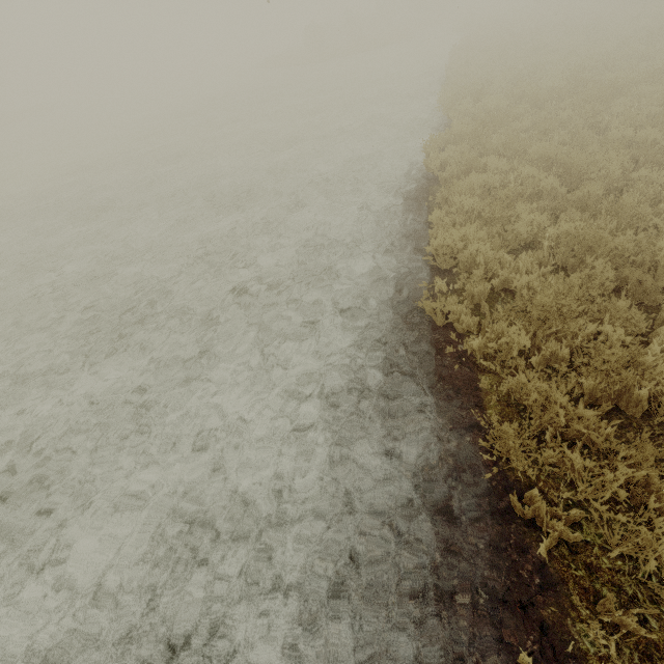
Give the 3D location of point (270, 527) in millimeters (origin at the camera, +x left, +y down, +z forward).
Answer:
(597, 1893, 3213)

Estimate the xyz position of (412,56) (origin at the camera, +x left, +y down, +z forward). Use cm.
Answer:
(-626, -2146, 2586)

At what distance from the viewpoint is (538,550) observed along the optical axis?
2434 mm

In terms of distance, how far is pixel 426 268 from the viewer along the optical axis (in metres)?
5.54

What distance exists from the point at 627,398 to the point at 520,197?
415 cm

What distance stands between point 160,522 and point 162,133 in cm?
2204

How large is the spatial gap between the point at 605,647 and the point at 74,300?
9.04 meters

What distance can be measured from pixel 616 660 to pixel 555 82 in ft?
45.3

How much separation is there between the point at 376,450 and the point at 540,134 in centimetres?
858

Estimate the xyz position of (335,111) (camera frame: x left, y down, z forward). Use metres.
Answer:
(-0.17, -10.51, 15.83)

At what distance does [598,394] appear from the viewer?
3.23 metres

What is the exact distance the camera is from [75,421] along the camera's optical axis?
4594mm

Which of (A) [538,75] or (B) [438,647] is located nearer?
(B) [438,647]

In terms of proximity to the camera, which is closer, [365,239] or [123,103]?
[365,239]

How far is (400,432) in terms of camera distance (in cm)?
360

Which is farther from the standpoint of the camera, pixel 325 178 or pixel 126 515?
pixel 325 178

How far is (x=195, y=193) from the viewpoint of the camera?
10.4 metres

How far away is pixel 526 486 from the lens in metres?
2.93

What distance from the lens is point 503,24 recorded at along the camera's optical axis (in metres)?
25.2

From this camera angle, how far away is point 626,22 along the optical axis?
16.4 meters

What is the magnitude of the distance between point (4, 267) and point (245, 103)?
18.7 m

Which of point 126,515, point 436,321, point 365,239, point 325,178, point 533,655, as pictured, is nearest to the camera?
point 533,655

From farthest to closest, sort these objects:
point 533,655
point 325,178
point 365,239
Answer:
point 325,178
point 365,239
point 533,655
